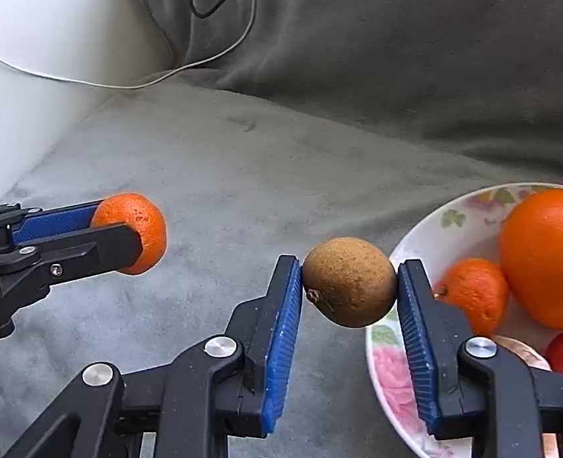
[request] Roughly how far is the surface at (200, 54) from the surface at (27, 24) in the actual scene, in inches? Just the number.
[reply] 8.5
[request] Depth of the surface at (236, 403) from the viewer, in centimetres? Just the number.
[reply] 7.4
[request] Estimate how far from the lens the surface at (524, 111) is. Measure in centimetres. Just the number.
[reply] 24.5
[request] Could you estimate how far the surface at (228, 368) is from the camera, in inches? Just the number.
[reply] 3.2
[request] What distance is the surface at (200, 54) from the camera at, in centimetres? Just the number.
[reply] 44.8
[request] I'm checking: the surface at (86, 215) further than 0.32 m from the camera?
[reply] No.
